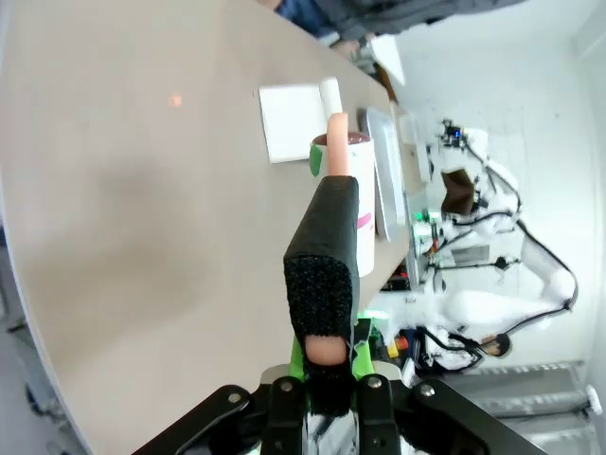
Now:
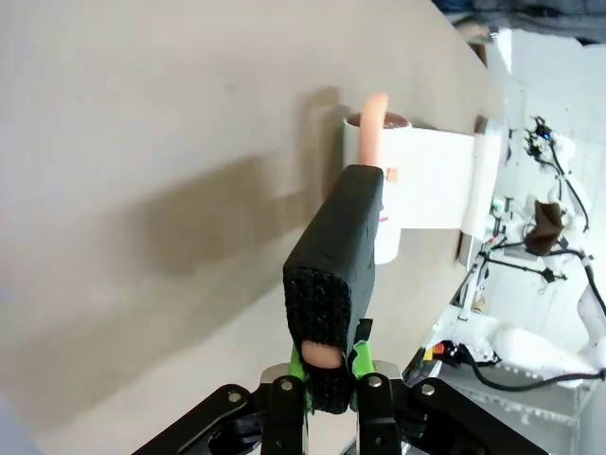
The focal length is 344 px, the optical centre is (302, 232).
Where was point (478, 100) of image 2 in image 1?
[356, 92]
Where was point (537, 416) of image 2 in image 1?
[539, 403]
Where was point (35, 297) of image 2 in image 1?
[31, 113]
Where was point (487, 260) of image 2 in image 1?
[438, 269]
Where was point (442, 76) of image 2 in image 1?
[301, 63]
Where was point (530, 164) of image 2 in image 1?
hidden
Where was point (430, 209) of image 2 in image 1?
[299, 140]
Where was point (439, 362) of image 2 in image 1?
[410, 359]
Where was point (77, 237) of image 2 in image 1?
[57, 91]
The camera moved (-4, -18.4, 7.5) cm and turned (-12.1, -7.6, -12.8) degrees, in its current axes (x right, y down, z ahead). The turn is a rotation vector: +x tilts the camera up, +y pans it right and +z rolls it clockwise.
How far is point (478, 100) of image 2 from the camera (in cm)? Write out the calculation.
In image 1: (356, 92)
Lens distortion: too large to triangulate
Depth ≈ 61.6 cm
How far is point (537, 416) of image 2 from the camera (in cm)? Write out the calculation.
In image 1: (539, 403)
Lens distortion: too large to triangulate
Depth ≈ 275.1 cm
